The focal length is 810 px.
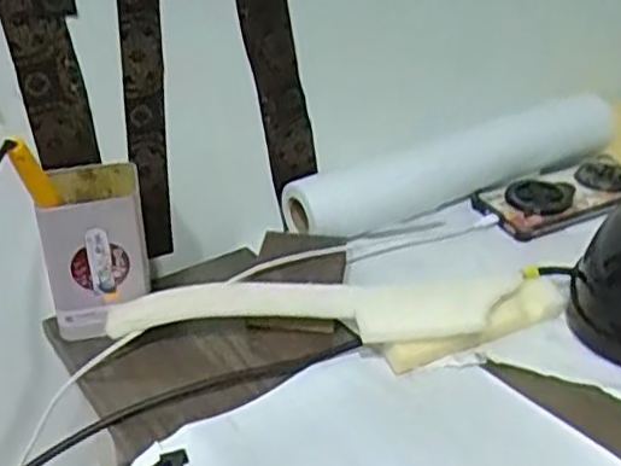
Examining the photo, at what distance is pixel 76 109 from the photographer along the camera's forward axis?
590mm

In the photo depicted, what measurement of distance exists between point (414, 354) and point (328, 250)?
12.5cm

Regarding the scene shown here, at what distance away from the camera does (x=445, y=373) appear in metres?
0.562

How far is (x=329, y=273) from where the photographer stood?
2.146ft

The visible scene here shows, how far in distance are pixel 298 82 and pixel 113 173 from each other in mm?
184

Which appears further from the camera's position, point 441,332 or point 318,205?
point 318,205

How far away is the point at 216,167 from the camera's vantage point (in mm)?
870

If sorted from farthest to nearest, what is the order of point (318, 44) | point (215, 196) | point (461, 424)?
point (215, 196) > point (318, 44) > point (461, 424)

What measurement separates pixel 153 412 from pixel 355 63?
366 millimetres

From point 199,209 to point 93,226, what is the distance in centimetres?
36.7

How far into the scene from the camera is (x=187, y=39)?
61.7 cm

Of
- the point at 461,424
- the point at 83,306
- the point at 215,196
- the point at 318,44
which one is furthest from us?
the point at 215,196

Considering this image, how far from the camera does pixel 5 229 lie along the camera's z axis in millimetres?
621

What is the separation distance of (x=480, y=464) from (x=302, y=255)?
0.218 meters

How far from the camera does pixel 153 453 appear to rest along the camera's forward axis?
501mm

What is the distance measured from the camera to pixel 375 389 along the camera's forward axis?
0.545 meters

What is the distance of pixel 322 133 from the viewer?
29.18 inches

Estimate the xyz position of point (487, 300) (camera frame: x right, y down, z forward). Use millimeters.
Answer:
(126, 48, 584)

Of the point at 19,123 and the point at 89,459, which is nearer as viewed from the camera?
the point at 19,123

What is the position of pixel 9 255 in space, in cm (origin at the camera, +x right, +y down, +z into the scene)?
(-24.7, 1.8, 65.5)

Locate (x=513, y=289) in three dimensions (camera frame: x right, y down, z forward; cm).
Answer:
(15.1, 4.2, 61.0)

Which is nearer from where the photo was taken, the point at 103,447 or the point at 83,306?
the point at 83,306

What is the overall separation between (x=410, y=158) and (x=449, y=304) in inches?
8.05
